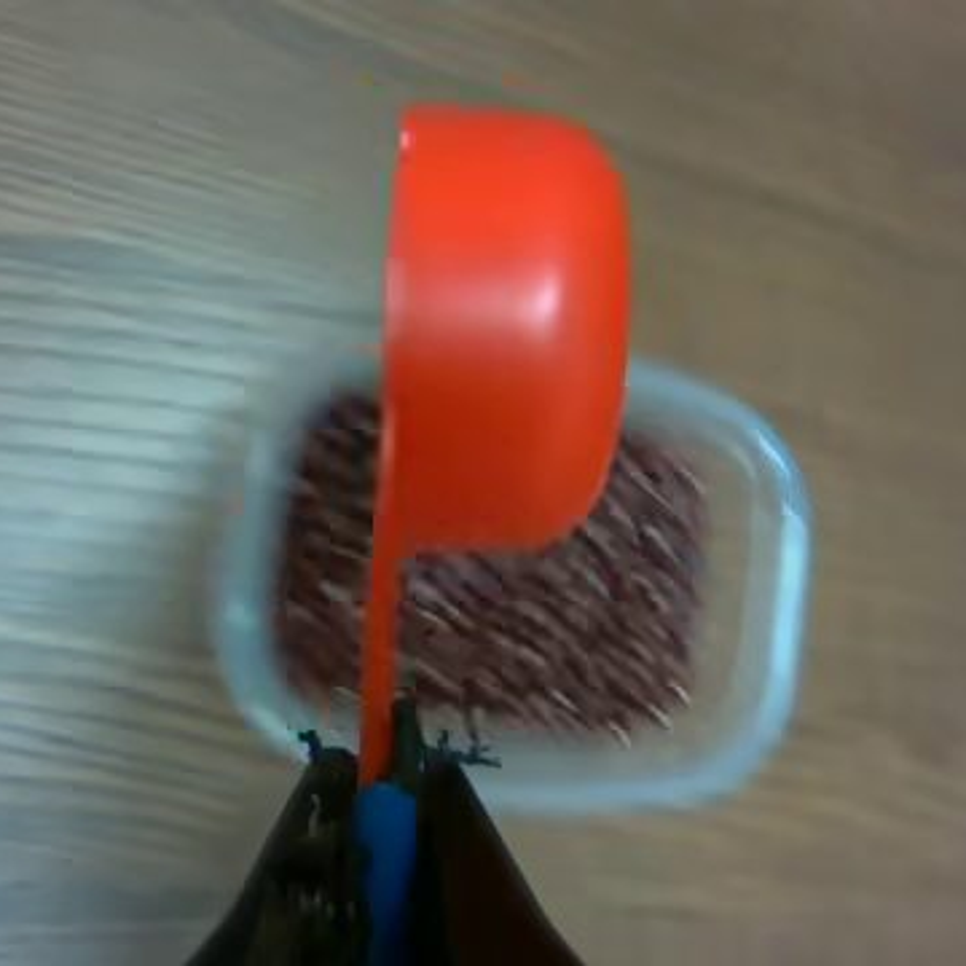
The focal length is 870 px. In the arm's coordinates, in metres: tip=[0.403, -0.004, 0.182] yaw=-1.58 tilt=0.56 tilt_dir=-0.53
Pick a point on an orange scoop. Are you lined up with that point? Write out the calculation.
Orange scoop: pixel (508, 266)
Going straight down, the gripper lands at: (263, 650)
Gap right in the image ≈ 0.010 m
Gap up in the image ≈ 0.058 m
Image right, in the arm's axes = (cos(yaw), sin(yaw)) = (cos(-1.58), sin(-1.58)) = (-0.009, -1.000)
Image up, in the arm's axes = (-sin(yaw), cos(yaw)) = (1.000, -0.009)
Move = gap right × image right + gap up × image up = 0.010 × (-0.009, -1.000) + 0.058 × (1.000, -0.009) = (0.058, -0.011) m
Goal = tip + move = (0.403, -0.004) + (0.058, -0.011) = (0.461, -0.015) m
Length of the move = √(0.058² + (-0.011)²) = 0.059 m
Lined up (within 0.02 m)? 0.059 ≥ 0.02, so no
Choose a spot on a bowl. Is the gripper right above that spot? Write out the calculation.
Bowl: pixel (567, 774)
Going straight down, the gripper lands at: (263, 650)
Gap right in the image ≈ 0.082 m
Gap up in the image ≈ -0.037 m
Image right, in the arm's axes = (cos(yaw), sin(yaw)) = (cos(-1.58), sin(-1.58)) = (-0.009, -1.000)
Image up, in the arm's axes = (-sin(yaw), cos(yaw)) = (1.000, -0.009)
Move = gap right × image right + gap up × image up = 0.082 × (-0.009, -1.000) + (-0.037) × (1.000, -0.009) = (-0.038, -0.082) m
Goal = tip + move = (0.403, -0.004) + (-0.038, -0.082) = (0.365, -0.086) m
Length of the move = √((-0.038)² + (-0.082)²) = 0.090 m
Lined up (within 0.02 m)? 0.090 ≥ 0.02, so no
